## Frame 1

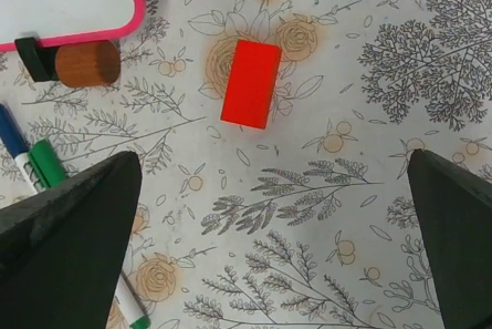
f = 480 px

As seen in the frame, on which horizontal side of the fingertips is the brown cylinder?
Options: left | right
left
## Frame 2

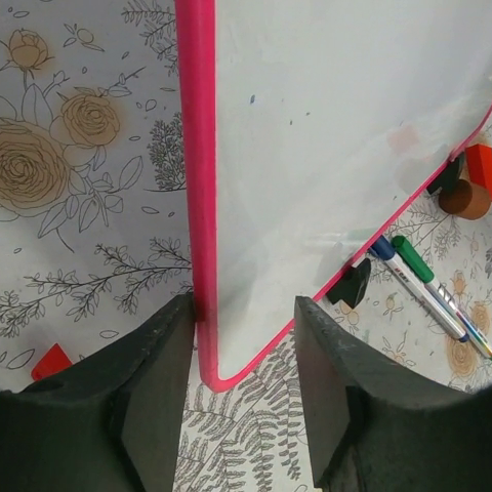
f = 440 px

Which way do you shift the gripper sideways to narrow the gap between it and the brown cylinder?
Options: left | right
right
